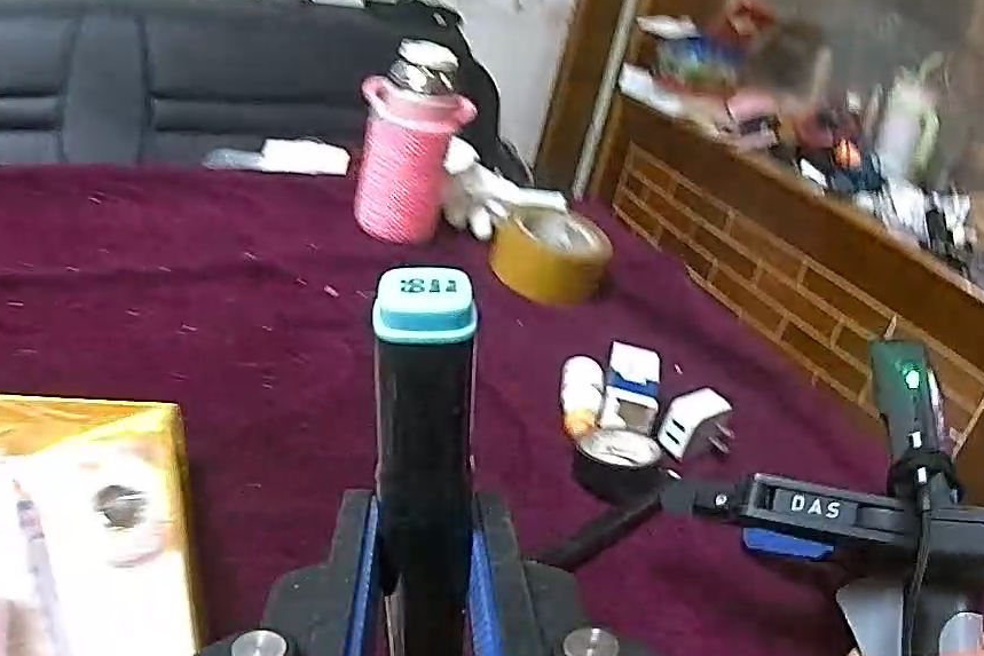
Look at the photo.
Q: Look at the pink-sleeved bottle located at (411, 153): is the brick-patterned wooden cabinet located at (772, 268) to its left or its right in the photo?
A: right
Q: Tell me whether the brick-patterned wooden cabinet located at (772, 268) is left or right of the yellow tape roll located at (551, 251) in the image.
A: right
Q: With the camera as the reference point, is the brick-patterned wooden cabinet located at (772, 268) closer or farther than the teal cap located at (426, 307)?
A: farther
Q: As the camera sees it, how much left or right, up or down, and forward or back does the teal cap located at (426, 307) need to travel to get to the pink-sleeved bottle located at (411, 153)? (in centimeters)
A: 1.2 centimeters left / 15.6 centimeters up / 54.1 centimeters forward
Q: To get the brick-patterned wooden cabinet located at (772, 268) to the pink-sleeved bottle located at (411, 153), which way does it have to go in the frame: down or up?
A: up
